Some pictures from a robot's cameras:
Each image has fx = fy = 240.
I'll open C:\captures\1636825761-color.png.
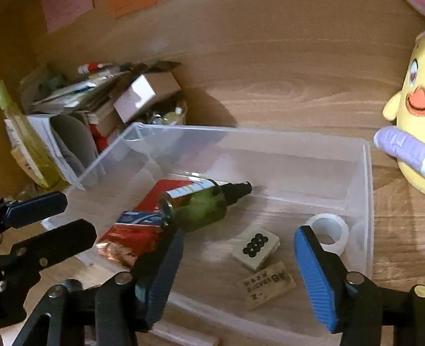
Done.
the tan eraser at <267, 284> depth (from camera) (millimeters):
165
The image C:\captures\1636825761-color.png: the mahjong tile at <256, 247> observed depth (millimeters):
185
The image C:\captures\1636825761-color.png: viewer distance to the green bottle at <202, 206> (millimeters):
207
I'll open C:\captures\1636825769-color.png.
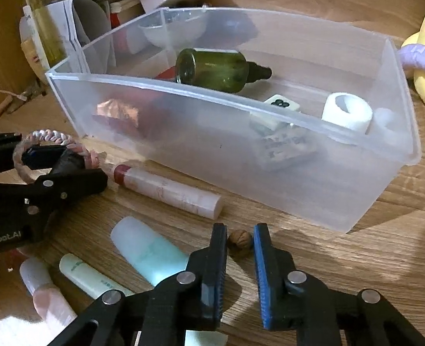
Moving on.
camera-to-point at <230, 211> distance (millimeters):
145
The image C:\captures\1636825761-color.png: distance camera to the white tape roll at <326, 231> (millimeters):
182
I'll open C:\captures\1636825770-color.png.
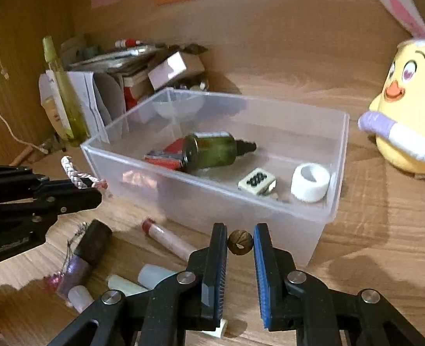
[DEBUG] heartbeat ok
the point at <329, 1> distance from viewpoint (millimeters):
255
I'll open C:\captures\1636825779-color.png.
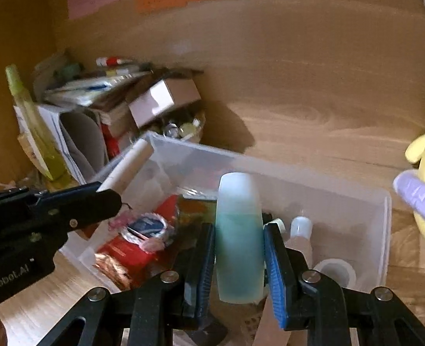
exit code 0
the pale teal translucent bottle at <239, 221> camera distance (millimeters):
118
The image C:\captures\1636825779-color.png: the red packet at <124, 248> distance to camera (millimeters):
207
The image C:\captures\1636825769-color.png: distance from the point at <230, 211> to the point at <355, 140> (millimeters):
89
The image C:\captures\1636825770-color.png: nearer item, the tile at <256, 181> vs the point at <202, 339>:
point at <202, 339>
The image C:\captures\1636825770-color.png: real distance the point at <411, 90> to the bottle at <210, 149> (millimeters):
239
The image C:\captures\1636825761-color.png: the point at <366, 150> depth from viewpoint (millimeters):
160
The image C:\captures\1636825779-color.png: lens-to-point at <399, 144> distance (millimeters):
244
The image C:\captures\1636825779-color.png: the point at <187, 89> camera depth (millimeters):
310
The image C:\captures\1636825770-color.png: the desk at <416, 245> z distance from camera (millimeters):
166
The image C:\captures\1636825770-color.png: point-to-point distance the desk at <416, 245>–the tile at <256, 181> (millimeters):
184
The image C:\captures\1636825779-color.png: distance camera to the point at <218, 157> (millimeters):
228
